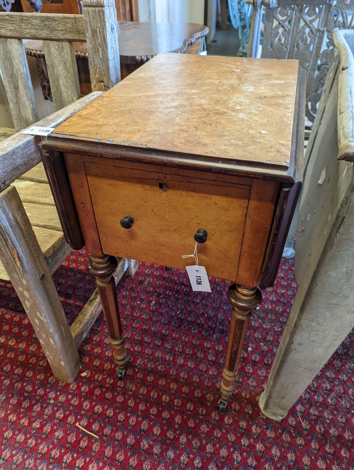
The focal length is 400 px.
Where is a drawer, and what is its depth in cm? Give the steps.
Position in the image: (168, 216)
Endpoints: (91, 197), (242, 235)
Span in pixels = sqrt((242 - 91)^2 + (235 - 197)^2) = 156 px
Physical span ≈ 29.3 cm
Depth = focal length * physical span / span in pixels = 400 * 29.3 / 156 = 75.1 cm
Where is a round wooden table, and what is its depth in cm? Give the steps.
Position in the image: (129, 48)
Endpoints: (39, 69), (208, 29)
Span in pixels = sqrt((208 - 39)^2 + (69 - 29)^2) = 174 px
Physical span ≈ 65.4 cm
Depth = focal length * physical span / span in pixels = 400 * 65.4 / 174 = 150.3 cm
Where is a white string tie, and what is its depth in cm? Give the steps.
Position in the image: (193, 256)
Endpoints: (195, 241), (197, 272)
Span in pixels = sqrt((197 - 195)^2 + (272 - 241)^2) = 31 px
Physical span ≈ 6.0 cm
Depth = focal length * physical span / span in pixels = 400 * 6.0 / 31 = 77.4 cm
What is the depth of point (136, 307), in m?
1.392
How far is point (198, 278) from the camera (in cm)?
80.0
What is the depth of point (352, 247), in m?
0.669
